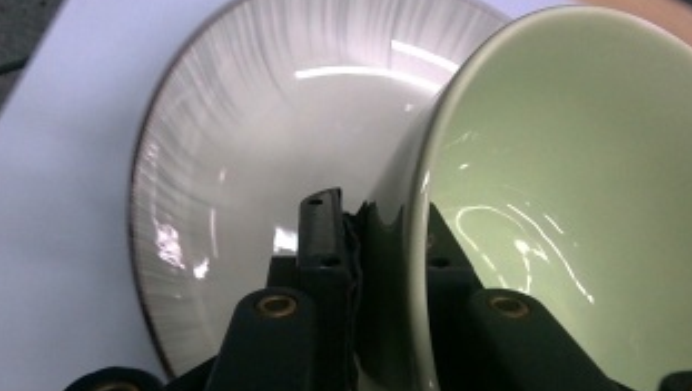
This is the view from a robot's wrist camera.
[request] how far the green bowl @ column 615, row 205 from the white saucer @ column 259, row 172
Answer in a sentence.
[reply] The distance from the green bowl @ column 615, row 205 to the white saucer @ column 259, row 172 is 0.113 metres.
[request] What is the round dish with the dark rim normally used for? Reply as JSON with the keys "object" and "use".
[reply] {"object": "plate", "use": "holding or serving food"}
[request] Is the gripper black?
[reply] Yes, the gripper is black.
[request] The green bowl @ column 615, row 205 vs pixel column 78, row 156: is the first one farther from the camera? Yes or no?
[reply] yes
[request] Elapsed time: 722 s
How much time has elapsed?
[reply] 722 seconds
[request] How far is the white saucer @ column 259, row 172 from where the picture was taken? Answer in a sentence.
[reply] The z-distance from the camera to the white saucer @ column 259, row 172 is 0.147 metres.
[request] distance from pixel column 597, row 45 to pixel column 466, row 16? Answer in a sentence.
[reply] Pixel column 597, row 45 and pixel column 466, row 16 sit about 0.075 metres from each other.
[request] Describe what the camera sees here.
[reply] A black gripper is at the rim of a glossy pale green bowl or cup on the right. Behind it is a round, shiny whitish plate with a dark rim and fine streaks around its edge. The plate rests on a pale surface.
